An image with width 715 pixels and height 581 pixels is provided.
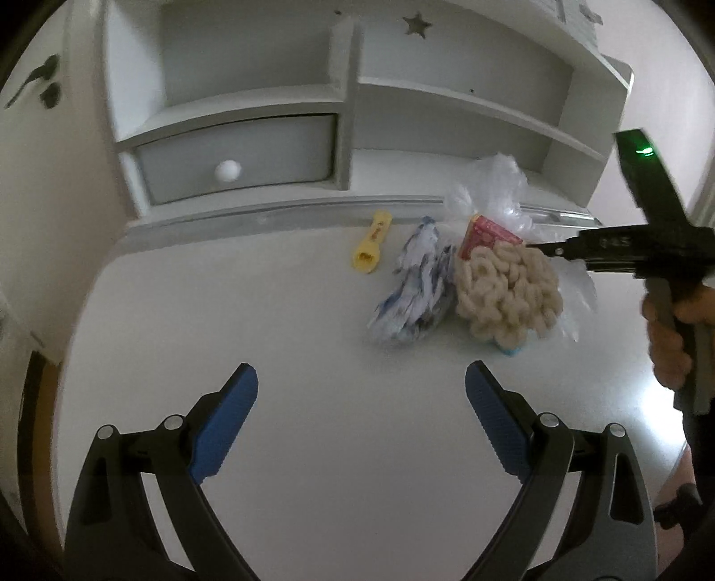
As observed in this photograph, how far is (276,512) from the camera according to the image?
3.98 inches

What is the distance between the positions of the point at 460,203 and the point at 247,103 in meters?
0.237

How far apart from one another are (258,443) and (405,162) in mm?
397

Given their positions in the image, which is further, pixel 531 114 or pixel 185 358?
pixel 531 114

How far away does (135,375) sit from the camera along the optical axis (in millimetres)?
135

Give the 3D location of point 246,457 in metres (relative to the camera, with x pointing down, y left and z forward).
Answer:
(0.090, 0.060, 0.119)

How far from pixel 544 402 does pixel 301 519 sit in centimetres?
17.2

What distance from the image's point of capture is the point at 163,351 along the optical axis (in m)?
0.151

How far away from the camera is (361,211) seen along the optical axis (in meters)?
0.276

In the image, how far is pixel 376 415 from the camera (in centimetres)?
14.4

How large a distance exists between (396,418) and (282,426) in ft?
0.211

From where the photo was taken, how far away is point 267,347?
16.6 cm

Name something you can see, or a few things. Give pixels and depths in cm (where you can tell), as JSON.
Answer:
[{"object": "crumpled blue-and-white wrapper", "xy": [416, 286], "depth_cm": 16.7}, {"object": "clear plastic bag", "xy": [496, 188]}, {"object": "beige looped wad", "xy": [505, 295], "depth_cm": 14.3}, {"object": "red-and-yellow carton", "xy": [485, 235], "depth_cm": 20.7}, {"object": "white desk", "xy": [268, 335], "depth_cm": 17.2}]

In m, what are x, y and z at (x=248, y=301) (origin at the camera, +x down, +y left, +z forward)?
(0.007, 0.080, 0.188)

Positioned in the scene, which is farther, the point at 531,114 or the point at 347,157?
the point at 531,114

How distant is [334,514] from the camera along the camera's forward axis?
0.105 meters

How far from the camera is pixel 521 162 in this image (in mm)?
470

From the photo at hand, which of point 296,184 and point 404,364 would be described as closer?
point 404,364
